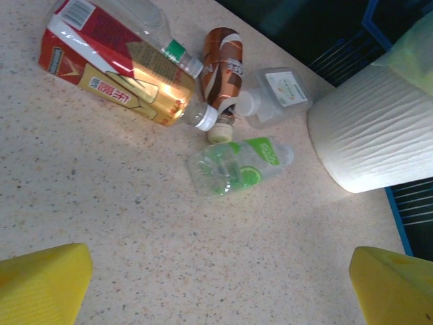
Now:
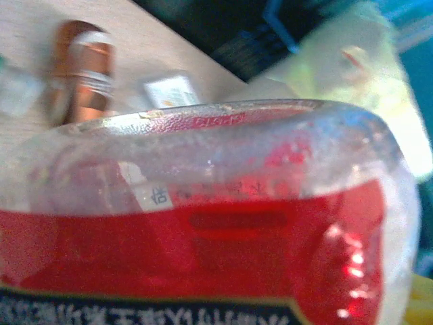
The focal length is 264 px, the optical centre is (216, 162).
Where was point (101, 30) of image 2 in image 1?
[237, 32]
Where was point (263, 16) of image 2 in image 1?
[360, 22]
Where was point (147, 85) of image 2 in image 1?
[265, 74]
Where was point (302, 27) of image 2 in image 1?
[401, 28]
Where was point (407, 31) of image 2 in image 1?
out of view
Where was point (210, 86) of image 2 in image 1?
[308, 89]
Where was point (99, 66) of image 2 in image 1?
[236, 56]
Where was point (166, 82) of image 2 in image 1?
[279, 75]
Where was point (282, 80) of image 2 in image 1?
[384, 67]
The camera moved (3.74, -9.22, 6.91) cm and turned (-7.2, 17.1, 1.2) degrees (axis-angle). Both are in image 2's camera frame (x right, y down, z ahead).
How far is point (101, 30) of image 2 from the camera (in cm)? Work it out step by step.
Match in image 1: (237, 32)
Lens distortion: small
Without the rotation = (237, 32) rotated by (7.2, -17.1, -1.2) degrees = (152, -16)
Disparity in x = 152 - 101 = 51 px
Pixels from centre = 152 - 216 = -64 px
Depth = (focal length · move right - pixels from centre · move ahead) / disparity = (264 · 3.74 - (-64) · 6.91) / 51 = (987.36 - (-442.24)) / 51 = 1429.6 / 51 = 28.0 cm
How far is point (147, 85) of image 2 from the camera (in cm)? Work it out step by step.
Match in image 1: (265, 74)
Lens distortion: small
Without the rotation = (265, 74) rotated by (7.2, -17.1, -1.2) degrees = (184, 36)
Disparity in y = 36 - 85 = -49 px
Pixels from centre = 36 - 162 = -126 px
Depth = (focal length · move down - pixels from centre · move ahead) / disparity = (264 · (-9.22) - (-126) · 6.91) / (-49) = (-2434.08 - (-870.66)) / (-49) = -1563.42 / (-49) = 31.9 cm
